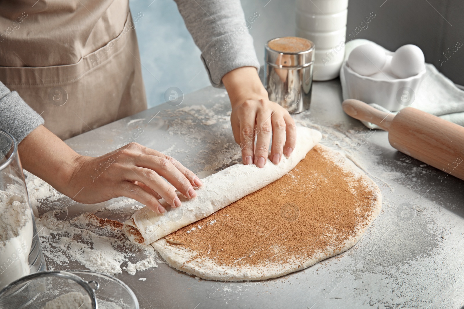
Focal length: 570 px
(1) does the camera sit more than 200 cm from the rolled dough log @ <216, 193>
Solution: No.
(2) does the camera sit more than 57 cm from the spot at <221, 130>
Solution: Yes.
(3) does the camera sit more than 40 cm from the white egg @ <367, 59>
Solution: Yes.
